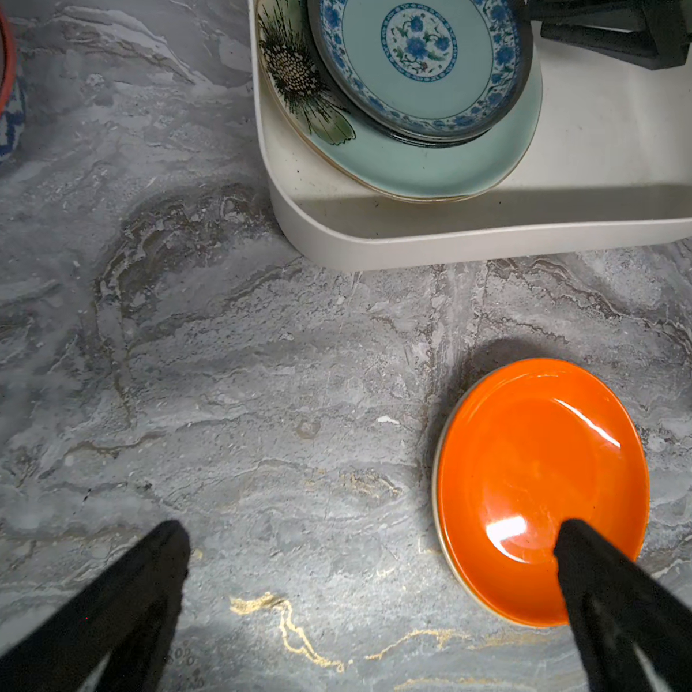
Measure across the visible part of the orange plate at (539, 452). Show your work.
Real span ≈ 15.5 cm
Edges: (453, 568), (623, 407)
Apparent span = sqrt((623 - 453)^2 + (568 - 407)^2) = 234 px
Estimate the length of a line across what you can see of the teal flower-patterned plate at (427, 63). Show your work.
Real span ≈ 13.8 cm
Edges: (328, 72), (528, 72)
Apparent span = 528 - 328 = 200 px
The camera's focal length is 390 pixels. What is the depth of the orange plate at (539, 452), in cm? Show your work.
Depth = focal length * real span / apparent span = 390 * 15.5 / 234 = 25.8 cm
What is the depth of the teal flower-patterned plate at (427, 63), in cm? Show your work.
Depth = focal length * real span / apparent span = 390 * 13.8 / 200 = 26.9 cm
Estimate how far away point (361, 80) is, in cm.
25.0
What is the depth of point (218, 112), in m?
0.254
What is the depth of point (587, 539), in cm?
8.5
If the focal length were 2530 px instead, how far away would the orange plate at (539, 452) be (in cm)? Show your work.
Depth = focal length * real span / apparent span = 2530 * 15.5 / 234 = 167.6 cm
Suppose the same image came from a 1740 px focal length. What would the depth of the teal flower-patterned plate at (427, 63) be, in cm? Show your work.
Depth = focal length * real span / apparent span = 1740 * 13.8 / 200 = 120.1 cm
